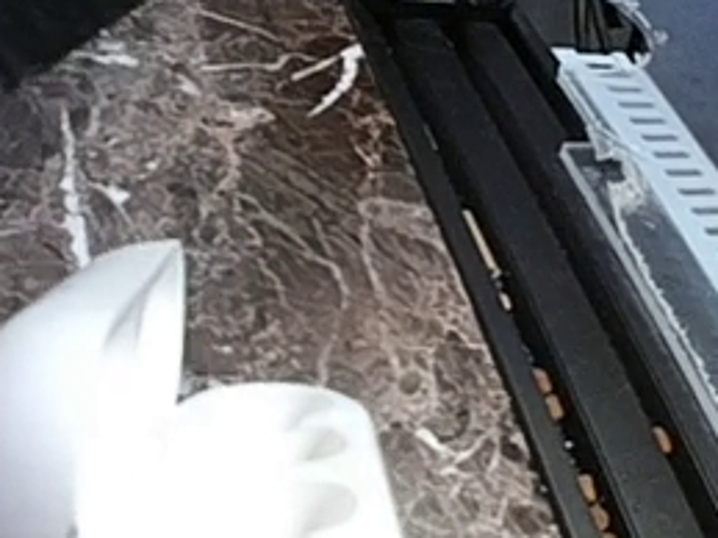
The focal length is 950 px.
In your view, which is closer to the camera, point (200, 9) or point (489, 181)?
point (489, 181)

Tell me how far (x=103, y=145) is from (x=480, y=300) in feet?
0.430

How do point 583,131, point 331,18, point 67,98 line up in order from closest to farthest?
point 67,98, point 583,131, point 331,18

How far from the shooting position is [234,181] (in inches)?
11.90

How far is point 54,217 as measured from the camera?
0.274 m

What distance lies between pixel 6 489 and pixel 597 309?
258 millimetres

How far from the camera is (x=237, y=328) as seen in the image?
258 millimetres

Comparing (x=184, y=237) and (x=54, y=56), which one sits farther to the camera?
(x=184, y=237)

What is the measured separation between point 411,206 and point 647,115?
0.129 m

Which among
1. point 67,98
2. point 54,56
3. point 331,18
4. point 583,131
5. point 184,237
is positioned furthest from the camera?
point 331,18

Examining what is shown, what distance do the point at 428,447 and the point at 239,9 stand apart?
0.716ft

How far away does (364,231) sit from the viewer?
0.979 feet

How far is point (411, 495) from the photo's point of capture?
0.231m

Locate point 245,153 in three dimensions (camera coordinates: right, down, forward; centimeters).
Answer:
(-3.8, -3.8, 31.4)

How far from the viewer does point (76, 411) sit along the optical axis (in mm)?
70

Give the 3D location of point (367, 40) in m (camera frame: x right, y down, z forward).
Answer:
(0.004, -0.094, 0.384)

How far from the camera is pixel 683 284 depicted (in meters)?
0.306

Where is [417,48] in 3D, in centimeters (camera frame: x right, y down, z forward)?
(2.5, -9.0, 38.4)

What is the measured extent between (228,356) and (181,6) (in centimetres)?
18.6

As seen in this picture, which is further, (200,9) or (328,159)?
(200,9)

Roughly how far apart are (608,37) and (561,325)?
0.194 meters

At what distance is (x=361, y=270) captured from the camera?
285 millimetres

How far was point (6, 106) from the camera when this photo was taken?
307 millimetres
